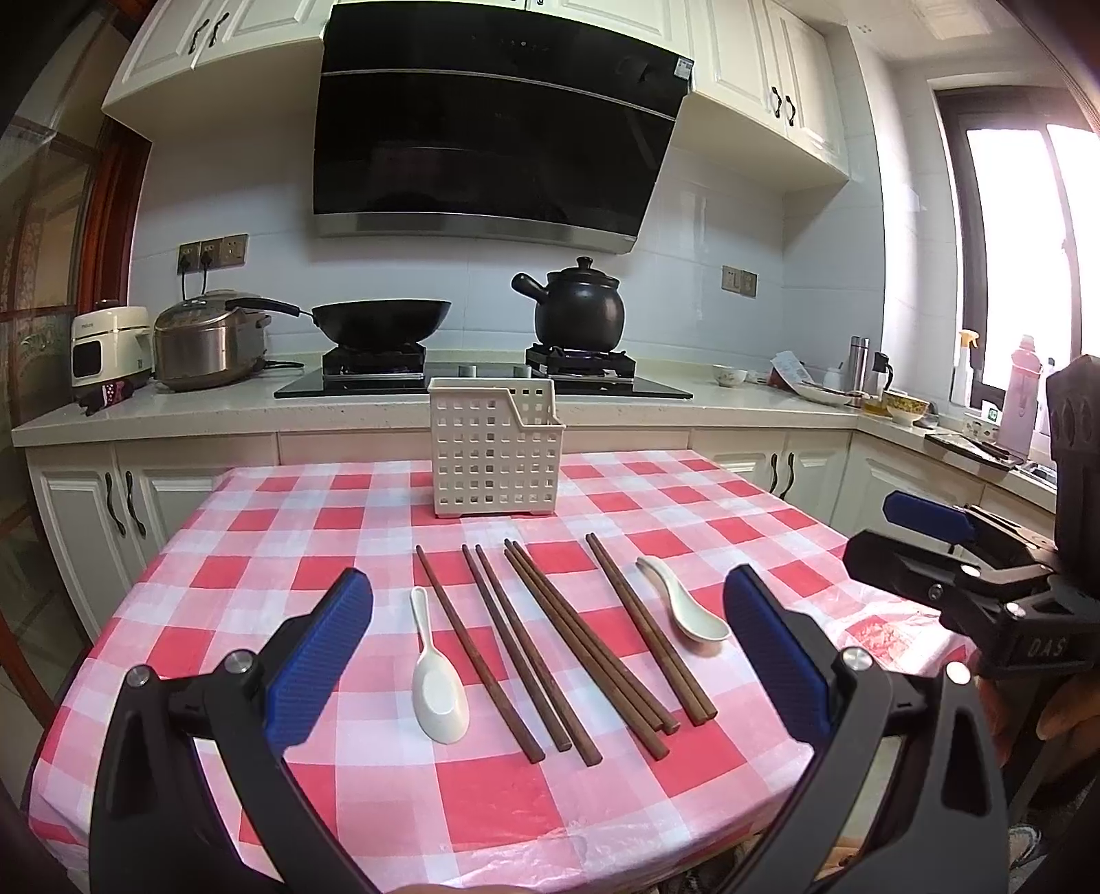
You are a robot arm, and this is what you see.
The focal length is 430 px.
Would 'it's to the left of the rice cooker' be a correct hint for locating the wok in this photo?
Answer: No.
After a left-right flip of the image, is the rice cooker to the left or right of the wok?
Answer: Right.
